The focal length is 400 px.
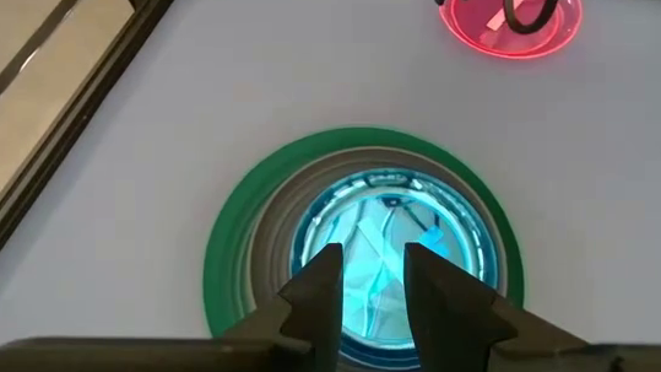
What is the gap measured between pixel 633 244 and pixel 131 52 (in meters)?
0.542

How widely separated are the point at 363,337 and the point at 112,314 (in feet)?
0.702

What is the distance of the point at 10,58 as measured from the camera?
1.583 m

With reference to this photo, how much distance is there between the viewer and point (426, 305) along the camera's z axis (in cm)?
8.4

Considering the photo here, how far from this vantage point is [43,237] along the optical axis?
1.203 ft

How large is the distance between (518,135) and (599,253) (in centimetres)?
12.9

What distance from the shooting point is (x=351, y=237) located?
0.325m

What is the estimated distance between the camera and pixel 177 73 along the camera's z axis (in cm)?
44.3

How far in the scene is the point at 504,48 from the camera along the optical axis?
0.433 m

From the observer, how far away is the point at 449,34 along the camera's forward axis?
1.470 feet

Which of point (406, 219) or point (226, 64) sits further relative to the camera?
point (226, 64)

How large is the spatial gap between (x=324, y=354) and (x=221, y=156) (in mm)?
349

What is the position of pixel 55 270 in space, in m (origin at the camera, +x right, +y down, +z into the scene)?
(-0.245, 0.076, 0.353)

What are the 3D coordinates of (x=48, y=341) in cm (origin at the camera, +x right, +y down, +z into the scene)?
(-2.5, 1.4, 3.5)

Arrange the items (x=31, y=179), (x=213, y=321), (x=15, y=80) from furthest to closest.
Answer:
1. (x=15, y=80)
2. (x=31, y=179)
3. (x=213, y=321)

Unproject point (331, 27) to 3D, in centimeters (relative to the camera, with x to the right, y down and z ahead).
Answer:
(0.1, -18.3, 46.1)

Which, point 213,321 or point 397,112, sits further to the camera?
point 397,112

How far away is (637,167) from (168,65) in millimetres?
494

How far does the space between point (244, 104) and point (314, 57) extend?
0.314 feet

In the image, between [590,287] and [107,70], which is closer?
[590,287]

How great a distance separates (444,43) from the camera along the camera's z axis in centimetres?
44.3

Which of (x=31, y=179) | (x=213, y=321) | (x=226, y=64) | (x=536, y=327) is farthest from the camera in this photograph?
(x=226, y=64)

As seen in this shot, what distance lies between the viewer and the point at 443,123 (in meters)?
0.399
